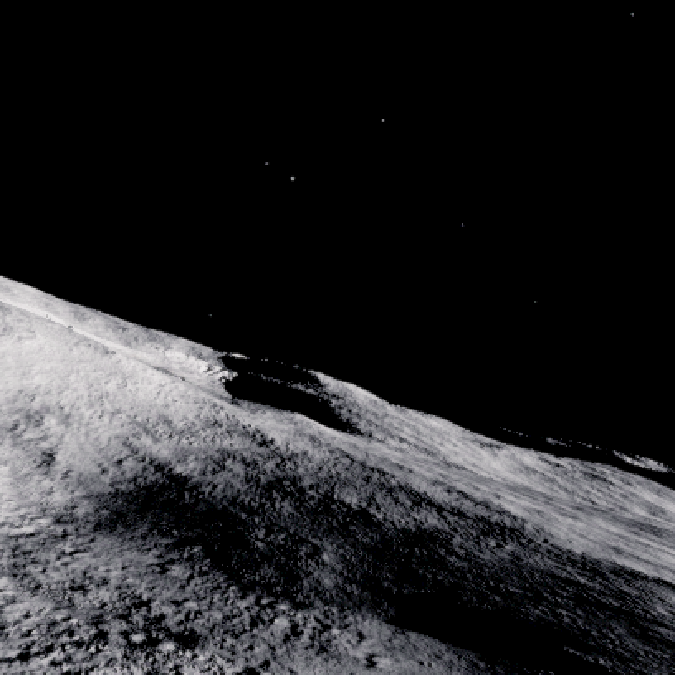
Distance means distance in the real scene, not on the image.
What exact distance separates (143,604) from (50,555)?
10.3 m

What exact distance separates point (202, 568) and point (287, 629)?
12.4 meters

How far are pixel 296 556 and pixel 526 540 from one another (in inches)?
1479

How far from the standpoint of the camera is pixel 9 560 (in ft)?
95.0

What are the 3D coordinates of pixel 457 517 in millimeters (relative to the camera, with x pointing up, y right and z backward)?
(-26309, 17053, -74056)

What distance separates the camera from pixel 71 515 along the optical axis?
1811 inches

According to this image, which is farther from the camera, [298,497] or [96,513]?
[298,497]

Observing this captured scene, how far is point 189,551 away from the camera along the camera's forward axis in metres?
41.2

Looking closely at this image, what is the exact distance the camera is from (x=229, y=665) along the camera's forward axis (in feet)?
66.8

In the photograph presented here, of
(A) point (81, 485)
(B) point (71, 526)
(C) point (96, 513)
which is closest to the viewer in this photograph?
(B) point (71, 526)

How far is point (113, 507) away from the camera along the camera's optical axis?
51.0m

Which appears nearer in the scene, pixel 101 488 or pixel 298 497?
pixel 101 488

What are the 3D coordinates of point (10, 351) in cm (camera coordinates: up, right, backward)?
(-270, -4816, -7627)

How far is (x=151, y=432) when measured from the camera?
76.2 m

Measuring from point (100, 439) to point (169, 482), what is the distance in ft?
41.2

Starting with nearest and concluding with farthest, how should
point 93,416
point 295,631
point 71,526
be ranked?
point 295,631
point 71,526
point 93,416

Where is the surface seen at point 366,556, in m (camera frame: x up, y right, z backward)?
(-21.02, 2.66, -48.03)

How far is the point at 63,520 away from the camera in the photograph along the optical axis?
43.8 m

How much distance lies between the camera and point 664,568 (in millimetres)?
73351

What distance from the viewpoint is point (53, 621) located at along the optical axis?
2069 centimetres

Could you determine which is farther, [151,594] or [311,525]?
[311,525]

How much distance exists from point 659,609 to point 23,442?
217 ft

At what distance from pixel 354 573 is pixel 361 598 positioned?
5564 mm
